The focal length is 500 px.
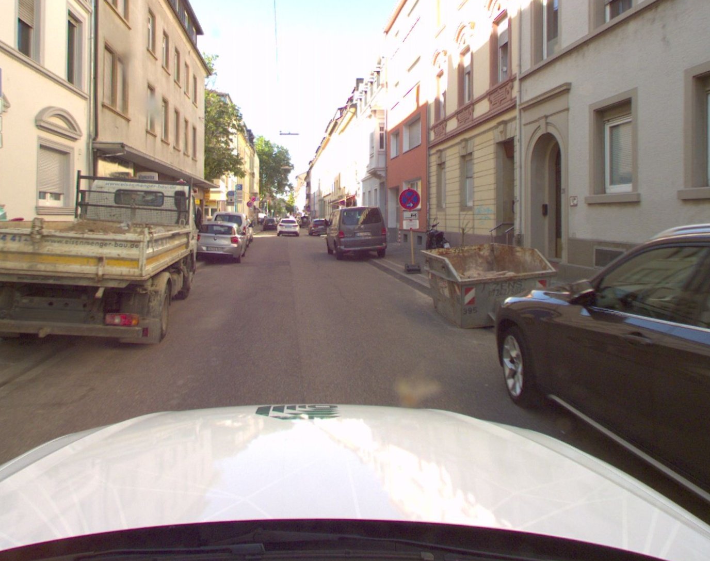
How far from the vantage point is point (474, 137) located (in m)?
15.9

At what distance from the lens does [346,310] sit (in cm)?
864

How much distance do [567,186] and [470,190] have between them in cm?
626

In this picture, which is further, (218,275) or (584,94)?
(218,275)

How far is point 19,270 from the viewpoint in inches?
175

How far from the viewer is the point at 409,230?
949 inches

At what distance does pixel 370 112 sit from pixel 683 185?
22.9 m

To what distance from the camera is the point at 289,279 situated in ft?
40.9

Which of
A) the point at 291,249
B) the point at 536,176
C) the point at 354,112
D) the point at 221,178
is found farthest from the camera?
the point at 221,178

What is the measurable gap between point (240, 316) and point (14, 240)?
12.5ft

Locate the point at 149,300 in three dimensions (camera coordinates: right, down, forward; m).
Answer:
(-2.53, 0.25, 5.93)

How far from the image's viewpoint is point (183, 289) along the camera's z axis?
918 centimetres

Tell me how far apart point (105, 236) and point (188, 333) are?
8.04 ft

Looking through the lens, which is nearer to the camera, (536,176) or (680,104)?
(680,104)

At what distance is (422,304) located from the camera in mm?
9574

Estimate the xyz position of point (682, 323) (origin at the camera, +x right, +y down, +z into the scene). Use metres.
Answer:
(1.60, 0.19, 2.78)

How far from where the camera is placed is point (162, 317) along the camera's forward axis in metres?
5.94

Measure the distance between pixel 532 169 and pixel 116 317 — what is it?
10.6 m

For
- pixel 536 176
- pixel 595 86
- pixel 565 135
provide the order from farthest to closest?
pixel 536 176 → pixel 565 135 → pixel 595 86

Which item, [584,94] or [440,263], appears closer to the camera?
[440,263]

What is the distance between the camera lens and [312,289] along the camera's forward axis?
10814 mm

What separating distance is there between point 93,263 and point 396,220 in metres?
24.6

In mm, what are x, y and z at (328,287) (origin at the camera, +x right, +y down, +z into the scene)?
(-638, 128, 11336)
